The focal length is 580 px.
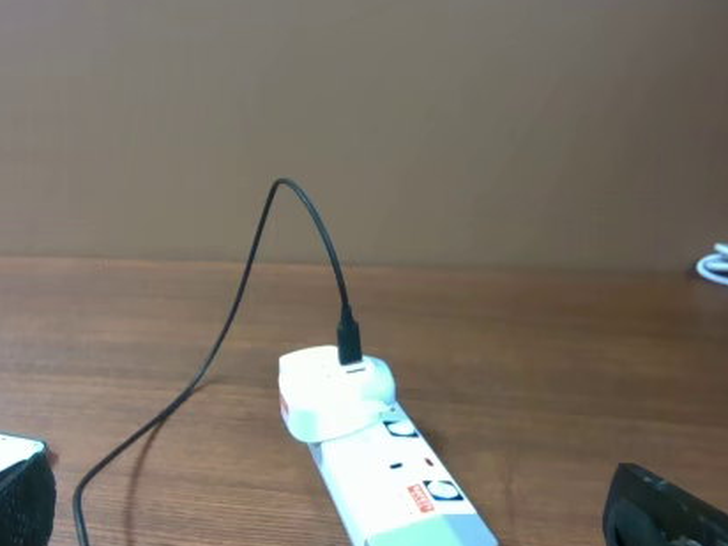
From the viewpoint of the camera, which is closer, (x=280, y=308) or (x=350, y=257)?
(x=280, y=308)

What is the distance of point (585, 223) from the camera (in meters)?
0.617

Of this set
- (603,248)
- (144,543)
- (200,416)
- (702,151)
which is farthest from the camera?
(603,248)

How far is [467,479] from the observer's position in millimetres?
350

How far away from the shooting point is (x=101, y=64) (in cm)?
57.2

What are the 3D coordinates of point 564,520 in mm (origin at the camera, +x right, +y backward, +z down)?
(111, -324, 138)

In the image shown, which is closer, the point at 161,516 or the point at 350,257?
the point at 161,516

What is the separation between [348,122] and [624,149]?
0.275 m

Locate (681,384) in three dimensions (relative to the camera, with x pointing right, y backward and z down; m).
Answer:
(0.239, -0.446, 0.085)

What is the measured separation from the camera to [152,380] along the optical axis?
439mm

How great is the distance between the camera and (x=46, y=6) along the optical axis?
1.806 feet

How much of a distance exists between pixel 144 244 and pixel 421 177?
0.329 m

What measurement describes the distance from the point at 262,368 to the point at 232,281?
171mm

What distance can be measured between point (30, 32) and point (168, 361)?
0.377 metres

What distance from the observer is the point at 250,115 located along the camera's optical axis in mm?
587

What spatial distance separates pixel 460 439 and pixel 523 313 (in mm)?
198

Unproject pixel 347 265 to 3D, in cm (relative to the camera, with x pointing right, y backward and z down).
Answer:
(-2.0, -64.4, -0.8)

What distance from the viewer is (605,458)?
14.54 inches

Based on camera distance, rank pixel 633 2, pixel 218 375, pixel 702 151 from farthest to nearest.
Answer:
pixel 702 151 → pixel 633 2 → pixel 218 375

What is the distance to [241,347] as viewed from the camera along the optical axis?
0.485 meters

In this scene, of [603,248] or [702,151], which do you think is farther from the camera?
[603,248]

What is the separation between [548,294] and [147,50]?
1.544 ft

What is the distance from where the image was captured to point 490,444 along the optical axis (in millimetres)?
381
